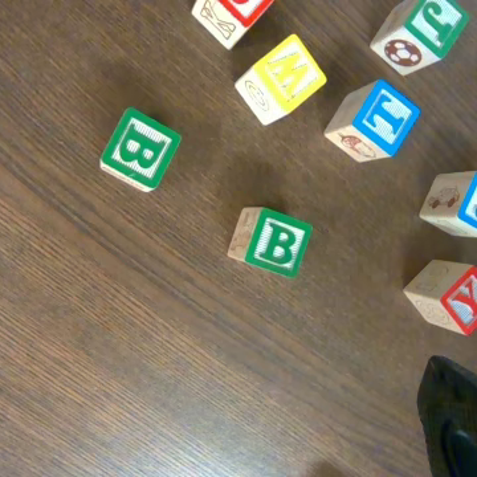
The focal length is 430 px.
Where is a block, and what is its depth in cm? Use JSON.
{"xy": [284, 78], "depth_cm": 21.6}
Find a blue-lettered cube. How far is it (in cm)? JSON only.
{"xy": [467, 206], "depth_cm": 23.8}
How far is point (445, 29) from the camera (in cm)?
23.0
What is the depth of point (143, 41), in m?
0.23
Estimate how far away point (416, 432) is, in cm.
27.7
